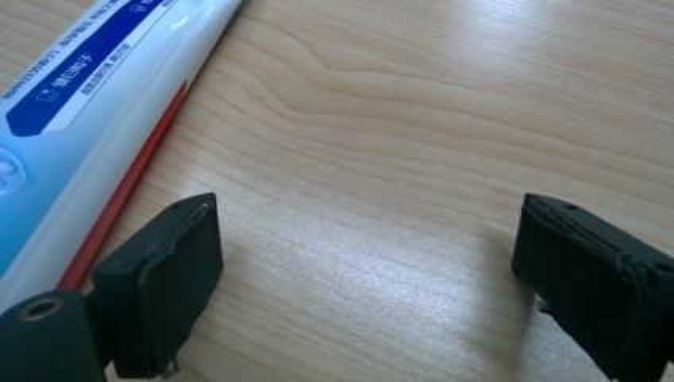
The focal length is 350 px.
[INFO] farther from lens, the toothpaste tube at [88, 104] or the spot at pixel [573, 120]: the spot at pixel [573, 120]
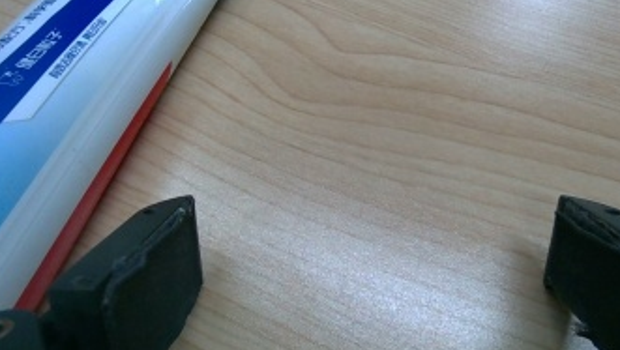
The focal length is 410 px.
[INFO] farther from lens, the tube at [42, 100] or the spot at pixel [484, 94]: the spot at pixel [484, 94]
